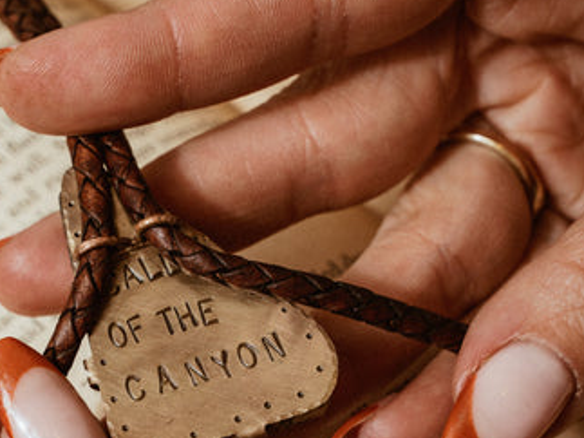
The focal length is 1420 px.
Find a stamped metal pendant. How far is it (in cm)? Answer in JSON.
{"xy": [197, 361], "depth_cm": 20.3}
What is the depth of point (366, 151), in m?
0.247
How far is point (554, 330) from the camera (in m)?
0.195
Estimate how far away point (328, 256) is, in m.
0.264
